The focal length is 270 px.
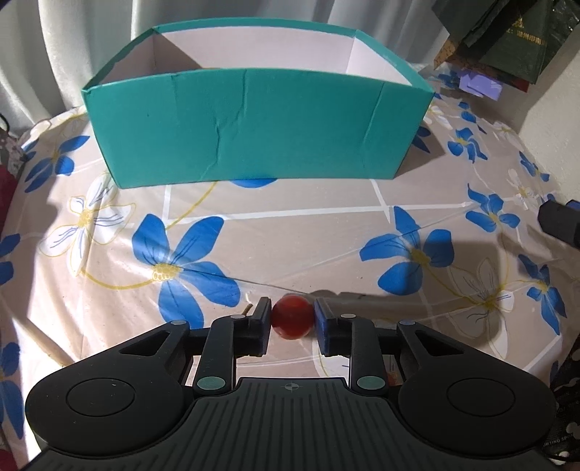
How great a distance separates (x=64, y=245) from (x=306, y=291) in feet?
0.713

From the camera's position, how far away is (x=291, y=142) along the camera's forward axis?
213 millimetres

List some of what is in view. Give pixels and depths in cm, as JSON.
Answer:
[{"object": "tablecloth", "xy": [290, 239], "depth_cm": 21.5}, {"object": "small red fruit", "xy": [292, 321], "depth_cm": 13.7}]

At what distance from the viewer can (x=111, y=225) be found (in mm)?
198

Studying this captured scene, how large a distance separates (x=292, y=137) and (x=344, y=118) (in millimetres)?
45

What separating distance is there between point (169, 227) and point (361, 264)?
0.158 metres

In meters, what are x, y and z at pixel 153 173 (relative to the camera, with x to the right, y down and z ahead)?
(-0.121, -0.058, 0.214)

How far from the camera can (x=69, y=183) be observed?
0.219 meters

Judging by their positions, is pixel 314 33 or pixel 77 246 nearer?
pixel 77 246

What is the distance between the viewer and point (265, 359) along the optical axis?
0.163 meters

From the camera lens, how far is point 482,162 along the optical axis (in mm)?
332

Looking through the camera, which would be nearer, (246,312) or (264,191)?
(246,312)

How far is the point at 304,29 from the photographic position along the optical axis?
0.932 ft

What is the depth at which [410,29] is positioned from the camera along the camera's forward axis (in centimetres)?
42.3

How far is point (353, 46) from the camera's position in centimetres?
30.7

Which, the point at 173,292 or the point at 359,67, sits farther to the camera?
the point at 359,67

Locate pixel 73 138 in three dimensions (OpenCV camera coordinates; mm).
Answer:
(-293, -136, 260)

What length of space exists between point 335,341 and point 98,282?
0.180 m
